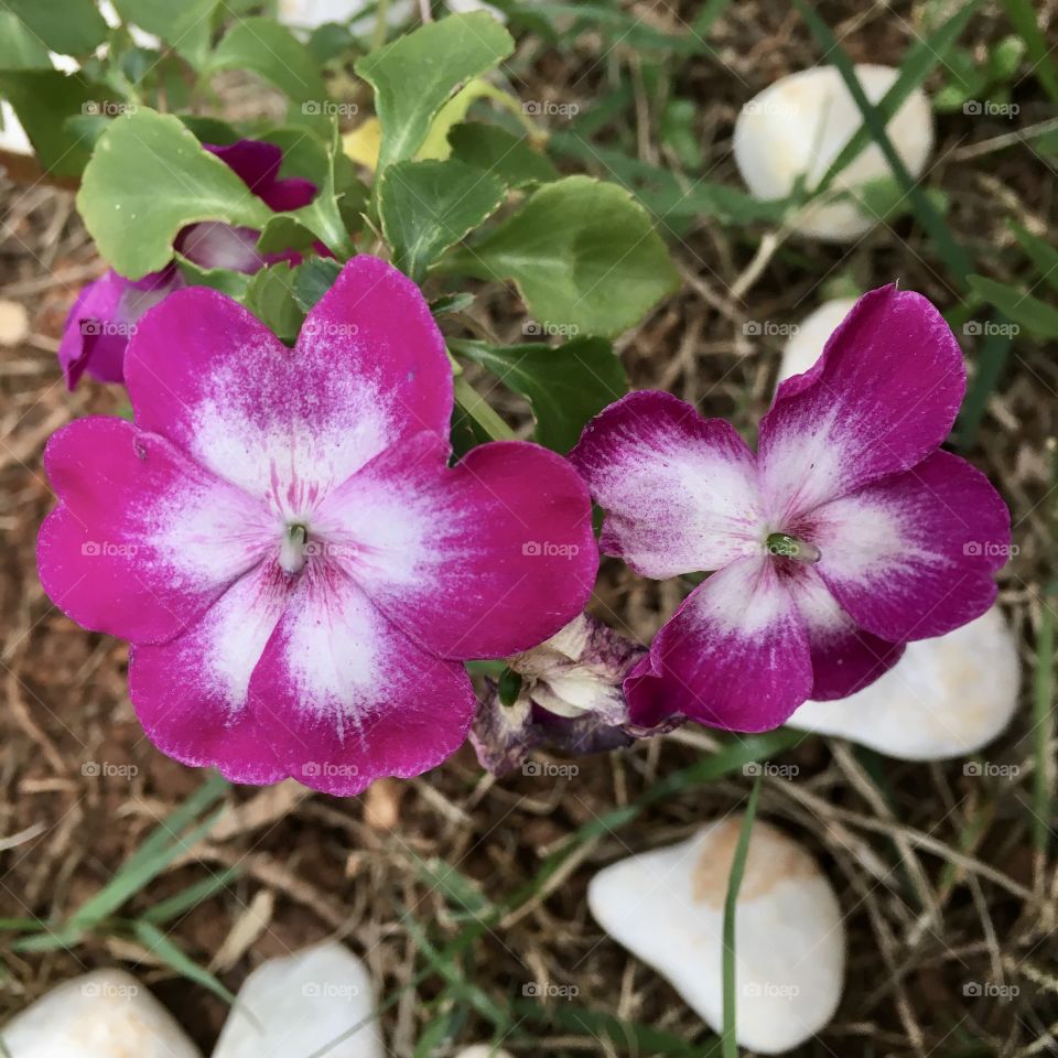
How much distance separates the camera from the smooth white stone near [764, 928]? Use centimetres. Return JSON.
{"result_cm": 20.4}
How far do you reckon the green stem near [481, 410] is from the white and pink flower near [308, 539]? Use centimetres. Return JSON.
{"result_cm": 2.3}
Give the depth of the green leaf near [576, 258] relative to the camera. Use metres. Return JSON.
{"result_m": 0.171}
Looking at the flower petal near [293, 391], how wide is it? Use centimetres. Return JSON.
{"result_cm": 2.8}
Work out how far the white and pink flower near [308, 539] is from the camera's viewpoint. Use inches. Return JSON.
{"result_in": 6.0}
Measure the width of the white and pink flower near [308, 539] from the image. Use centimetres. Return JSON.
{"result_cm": 4.5}
